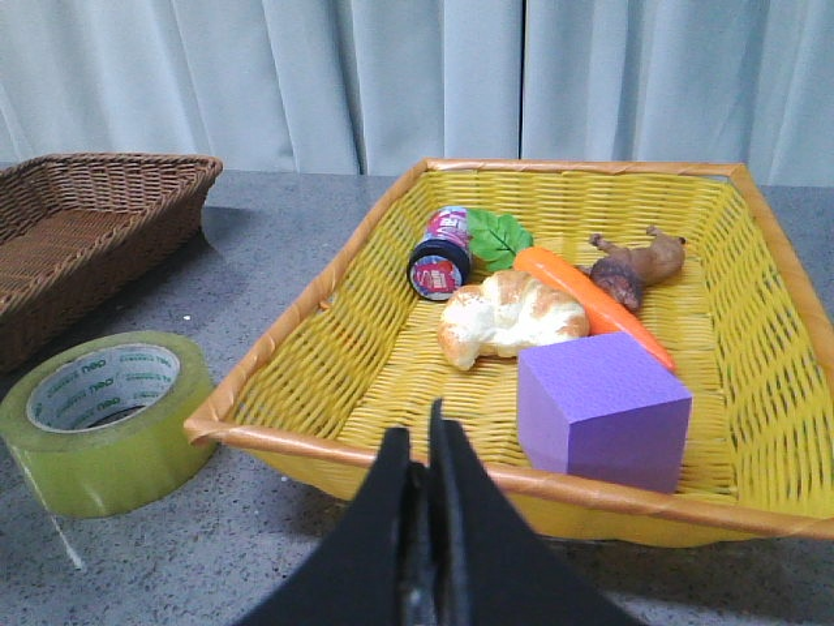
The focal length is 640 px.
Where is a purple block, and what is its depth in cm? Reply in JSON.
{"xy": [603, 411], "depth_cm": 28.5}
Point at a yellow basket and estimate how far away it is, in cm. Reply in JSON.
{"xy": [348, 365], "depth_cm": 40.7}
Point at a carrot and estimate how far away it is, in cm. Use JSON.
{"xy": [609, 316], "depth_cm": 42.1}
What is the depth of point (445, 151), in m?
0.765
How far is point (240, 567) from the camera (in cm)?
31.6
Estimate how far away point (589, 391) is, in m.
0.297
